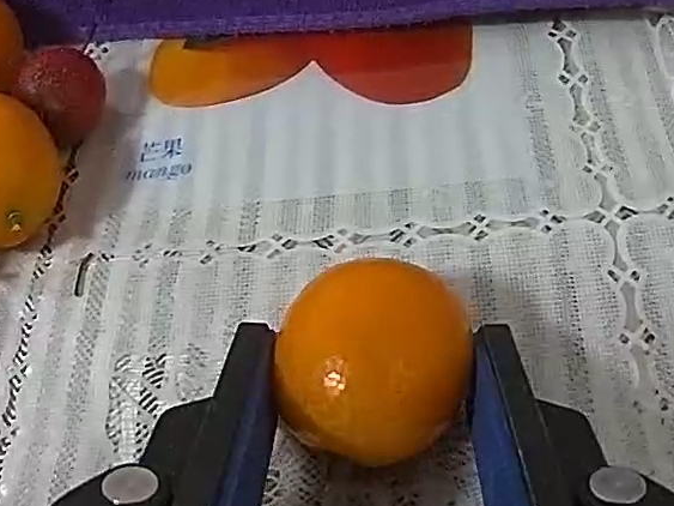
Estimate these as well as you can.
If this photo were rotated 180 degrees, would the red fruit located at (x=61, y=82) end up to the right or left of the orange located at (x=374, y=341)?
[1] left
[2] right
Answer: [2] right
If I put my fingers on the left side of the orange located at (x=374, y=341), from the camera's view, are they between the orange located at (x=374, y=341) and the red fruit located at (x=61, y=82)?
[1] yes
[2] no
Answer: [1] yes
